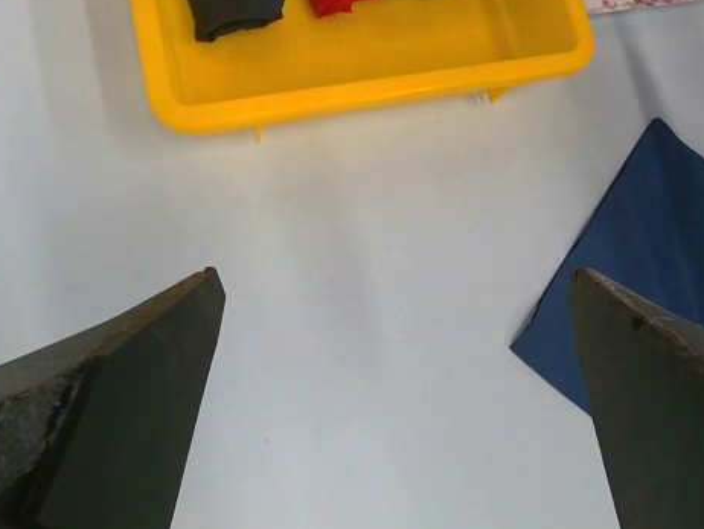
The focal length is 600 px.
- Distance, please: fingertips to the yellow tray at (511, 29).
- 29.6 centimeters
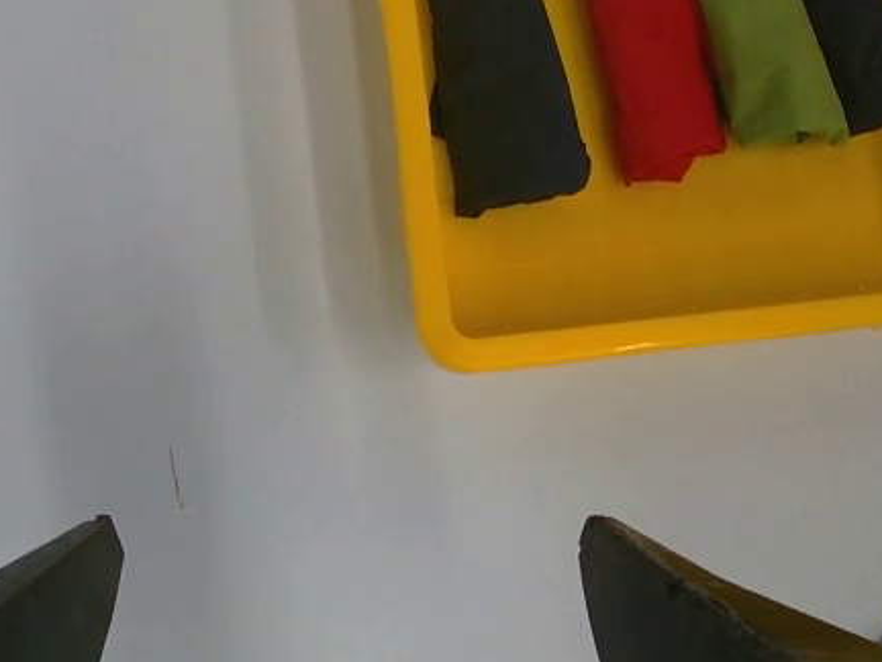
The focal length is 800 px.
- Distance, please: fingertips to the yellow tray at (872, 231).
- 31.9 centimeters
